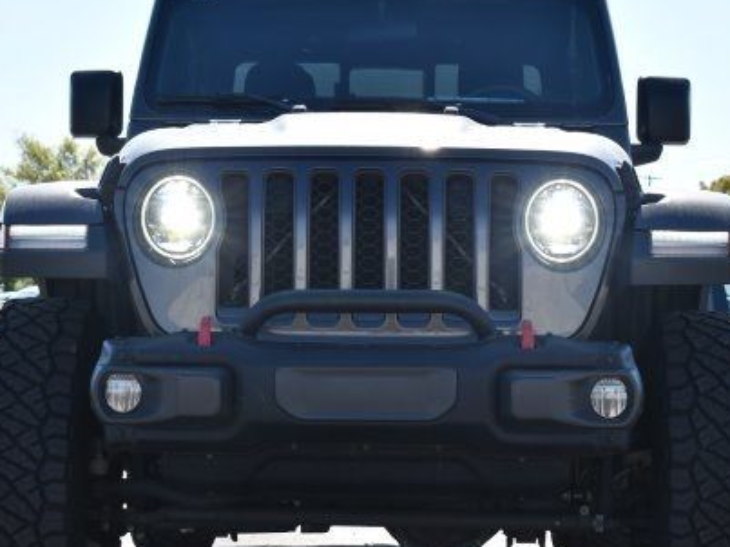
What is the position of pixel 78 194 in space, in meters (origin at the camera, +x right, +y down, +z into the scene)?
(-0.86, -0.24, 5.73)

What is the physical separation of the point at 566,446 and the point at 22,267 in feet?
5.62

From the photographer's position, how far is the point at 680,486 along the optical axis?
5.23m

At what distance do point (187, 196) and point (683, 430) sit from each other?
156 centimetres

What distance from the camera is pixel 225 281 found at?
5464 mm

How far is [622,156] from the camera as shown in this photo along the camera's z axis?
5.72 m

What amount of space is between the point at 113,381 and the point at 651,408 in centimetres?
154

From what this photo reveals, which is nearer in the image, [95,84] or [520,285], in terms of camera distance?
[520,285]

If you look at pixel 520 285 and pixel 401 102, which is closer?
pixel 520 285

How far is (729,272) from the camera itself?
18.5 ft

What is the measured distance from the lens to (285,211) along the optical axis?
5464 mm

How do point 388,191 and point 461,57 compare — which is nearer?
point 388,191

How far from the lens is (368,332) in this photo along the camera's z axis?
5.30 meters

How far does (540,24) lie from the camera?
7033mm

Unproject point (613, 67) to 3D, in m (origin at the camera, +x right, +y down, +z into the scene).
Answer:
(0.92, -0.76, 7.00)

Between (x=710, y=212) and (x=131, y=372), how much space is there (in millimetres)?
1799

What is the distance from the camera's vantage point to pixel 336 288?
5378 mm

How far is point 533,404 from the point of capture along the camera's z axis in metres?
5.14

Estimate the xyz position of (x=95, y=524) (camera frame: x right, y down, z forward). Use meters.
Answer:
(-0.80, 0.74, 5.63)

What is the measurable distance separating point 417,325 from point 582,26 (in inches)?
84.8

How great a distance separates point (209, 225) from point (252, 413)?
61cm
